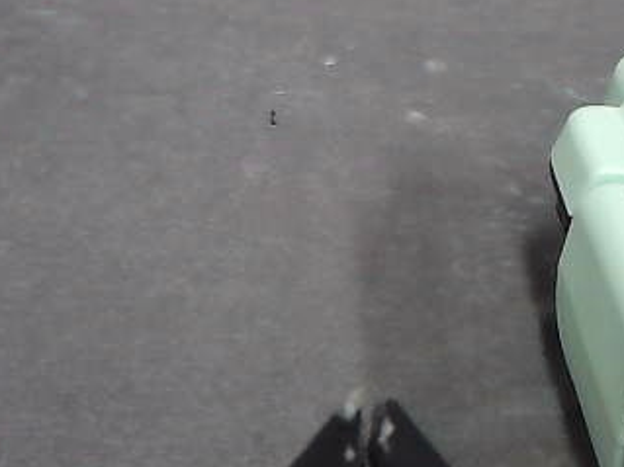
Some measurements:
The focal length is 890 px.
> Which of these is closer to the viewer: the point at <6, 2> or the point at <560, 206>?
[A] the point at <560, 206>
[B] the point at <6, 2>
A
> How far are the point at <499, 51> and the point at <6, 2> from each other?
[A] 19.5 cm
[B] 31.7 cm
B
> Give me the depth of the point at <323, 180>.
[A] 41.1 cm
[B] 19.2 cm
A
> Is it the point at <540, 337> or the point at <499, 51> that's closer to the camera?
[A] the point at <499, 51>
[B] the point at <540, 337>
B
